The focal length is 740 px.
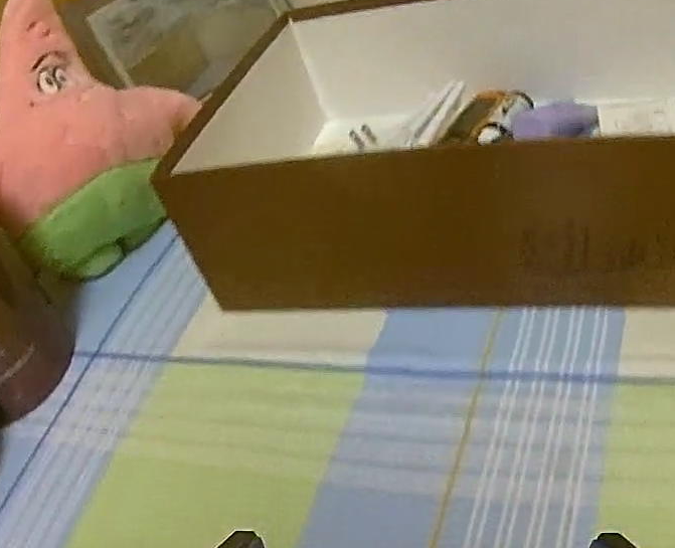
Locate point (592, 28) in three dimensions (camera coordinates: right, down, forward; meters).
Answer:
(0.192, -0.196, 0.542)

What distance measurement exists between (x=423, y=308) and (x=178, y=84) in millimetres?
409

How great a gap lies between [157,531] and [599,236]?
0.959 feet

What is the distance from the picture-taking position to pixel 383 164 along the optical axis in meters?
0.392

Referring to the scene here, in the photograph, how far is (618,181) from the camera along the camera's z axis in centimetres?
35.6

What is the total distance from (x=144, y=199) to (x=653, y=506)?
1.464ft

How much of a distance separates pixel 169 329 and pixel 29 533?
0.581 ft

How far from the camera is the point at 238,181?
43.1cm

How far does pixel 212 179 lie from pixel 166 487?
7.14 inches

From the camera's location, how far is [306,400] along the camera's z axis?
0.440m

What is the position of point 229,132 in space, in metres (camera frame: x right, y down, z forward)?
(-0.079, -0.104, 0.539)

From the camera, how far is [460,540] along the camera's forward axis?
33.9cm

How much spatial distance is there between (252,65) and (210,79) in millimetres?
201

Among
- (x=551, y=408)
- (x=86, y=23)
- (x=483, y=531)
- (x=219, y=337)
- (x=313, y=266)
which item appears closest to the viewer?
(x=483, y=531)

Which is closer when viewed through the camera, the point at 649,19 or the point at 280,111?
the point at 649,19

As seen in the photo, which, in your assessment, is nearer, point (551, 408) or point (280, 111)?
point (551, 408)

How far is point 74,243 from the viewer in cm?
57.3

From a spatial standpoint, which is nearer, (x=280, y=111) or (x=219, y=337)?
(x=219, y=337)

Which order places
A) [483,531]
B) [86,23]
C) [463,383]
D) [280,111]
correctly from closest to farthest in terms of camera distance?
[483,531] < [463,383] < [280,111] < [86,23]

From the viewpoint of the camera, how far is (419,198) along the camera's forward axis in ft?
1.320

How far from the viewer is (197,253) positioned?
1.608 ft

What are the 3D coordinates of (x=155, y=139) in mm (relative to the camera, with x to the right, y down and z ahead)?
(-150, -112, 601)

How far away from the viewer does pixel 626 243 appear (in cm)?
38.2
